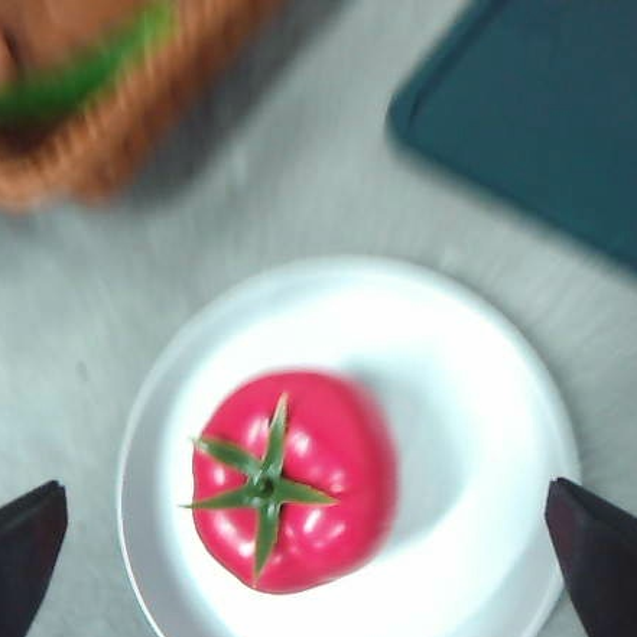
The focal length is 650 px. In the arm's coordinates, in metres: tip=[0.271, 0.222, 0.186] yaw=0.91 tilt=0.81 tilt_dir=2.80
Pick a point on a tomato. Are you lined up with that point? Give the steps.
Tomato: at (292, 481)
Where the gripper would land if lowered straight down: (422, 560)
Gap right in the image ≈ -0.032 m
Gap up in the image ≈ 0.020 m
Image right, in the arm's axes = (cos(yaw), sin(yaw)) = (cos(0.91), sin(0.91)) = (0.614, 0.790)
Image up, in the arm's axes = (-sin(yaw), cos(yaw)) = (-0.790, 0.614)
Move = gap right · image right + gap up · image up = -0.032 · (0.614, 0.790) + 0.020 · (-0.790, 0.614) = (-0.035, -0.013) m
Goal = tip + move = (0.271, 0.222) + (-0.035, -0.013) = (0.236, 0.209) m
Length of the move = √((-0.035)² + (-0.013)²) = 0.037 m
Lined up (within 0.02 m)? 0.037 ≥ 0.02, so no
